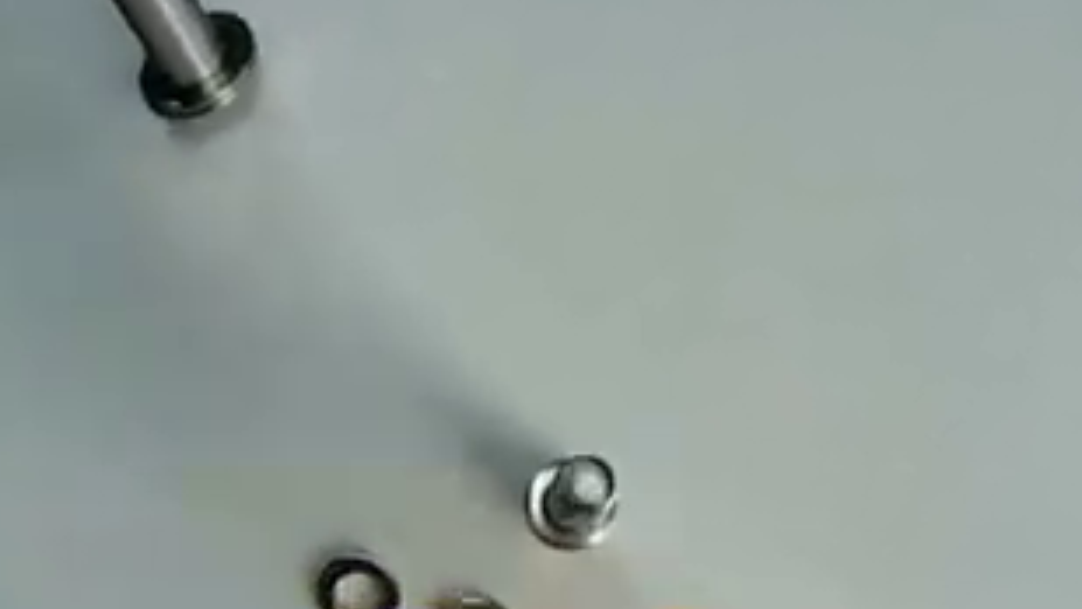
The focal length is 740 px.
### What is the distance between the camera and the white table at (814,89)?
19.5 cm

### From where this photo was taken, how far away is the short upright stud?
15.6 cm

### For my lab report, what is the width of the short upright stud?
2.0 cm

